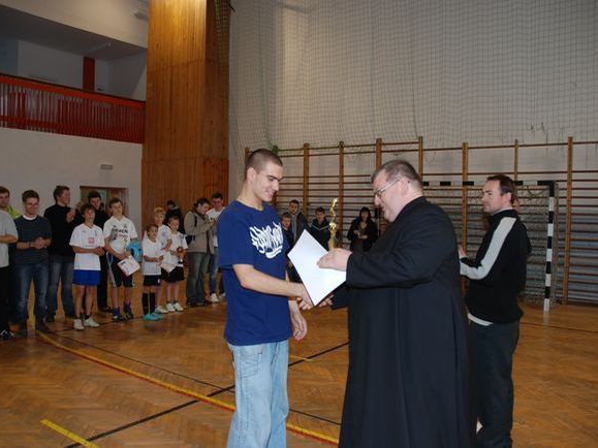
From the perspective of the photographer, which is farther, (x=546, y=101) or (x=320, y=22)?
(x=320, y=22)

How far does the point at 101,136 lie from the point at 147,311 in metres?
7.53

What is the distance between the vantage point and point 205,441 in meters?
3.27

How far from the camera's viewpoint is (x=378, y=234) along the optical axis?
398 inches

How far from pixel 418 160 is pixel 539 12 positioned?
11.2ft

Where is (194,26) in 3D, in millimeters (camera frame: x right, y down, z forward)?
(-2667, -5054, 12386)

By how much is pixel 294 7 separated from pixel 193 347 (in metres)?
9.26

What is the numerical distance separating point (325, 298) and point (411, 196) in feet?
1.89

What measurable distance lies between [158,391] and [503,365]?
2.79 m

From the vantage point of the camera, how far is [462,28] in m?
9.84

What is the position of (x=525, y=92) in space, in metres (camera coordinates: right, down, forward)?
(4.24, -2.47, 9.18)

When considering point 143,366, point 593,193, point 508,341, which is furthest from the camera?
point 593,193

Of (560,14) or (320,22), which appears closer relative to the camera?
(560,14)

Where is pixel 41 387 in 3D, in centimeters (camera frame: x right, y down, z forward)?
(-223, 142, 419)

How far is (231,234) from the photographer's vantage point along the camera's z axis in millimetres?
2258

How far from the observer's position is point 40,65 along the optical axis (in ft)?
51.2

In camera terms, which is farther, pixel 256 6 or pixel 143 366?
pixel 256 6

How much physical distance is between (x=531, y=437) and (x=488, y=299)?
1.28m

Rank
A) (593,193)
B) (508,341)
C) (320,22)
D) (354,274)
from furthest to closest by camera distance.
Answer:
(320,22)
(593,193)
(508,341)
(354,274)

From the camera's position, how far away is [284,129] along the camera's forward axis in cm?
1219

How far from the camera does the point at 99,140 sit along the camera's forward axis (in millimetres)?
12639

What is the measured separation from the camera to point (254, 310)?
2.31 m

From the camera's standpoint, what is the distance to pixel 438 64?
33.1 ft
